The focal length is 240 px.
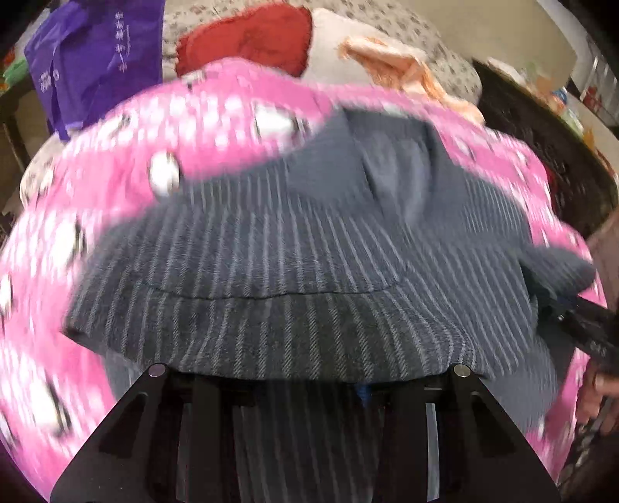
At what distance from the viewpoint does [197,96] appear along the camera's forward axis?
18.2 cm

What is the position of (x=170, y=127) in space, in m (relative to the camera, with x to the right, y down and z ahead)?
(-0.125, -0.114, 0.172)

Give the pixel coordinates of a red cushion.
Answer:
(248,43)

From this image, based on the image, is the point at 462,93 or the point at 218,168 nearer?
the point at 218,168

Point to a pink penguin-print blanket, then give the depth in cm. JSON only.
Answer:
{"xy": [217, 116], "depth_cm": 18.2}

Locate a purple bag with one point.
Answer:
(97,62)

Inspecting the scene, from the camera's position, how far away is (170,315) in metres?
0.091

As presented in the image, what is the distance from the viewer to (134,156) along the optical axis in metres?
0.159

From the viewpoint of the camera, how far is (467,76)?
587mm

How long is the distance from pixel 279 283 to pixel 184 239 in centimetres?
6.0

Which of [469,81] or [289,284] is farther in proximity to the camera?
[469,81]

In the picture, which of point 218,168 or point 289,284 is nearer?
point 289,284

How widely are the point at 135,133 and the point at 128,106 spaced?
0.070 meters

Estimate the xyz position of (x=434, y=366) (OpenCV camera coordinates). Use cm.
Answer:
(4.6, 4.1, 6.9)

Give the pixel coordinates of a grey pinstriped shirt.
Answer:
(310, 248)

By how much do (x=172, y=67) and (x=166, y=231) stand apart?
69.2cm

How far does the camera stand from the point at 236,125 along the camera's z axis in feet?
0.606

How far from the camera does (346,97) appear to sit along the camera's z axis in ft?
0.927

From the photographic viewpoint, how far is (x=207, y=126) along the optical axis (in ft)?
0.588

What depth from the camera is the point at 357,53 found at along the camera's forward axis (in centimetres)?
45.7
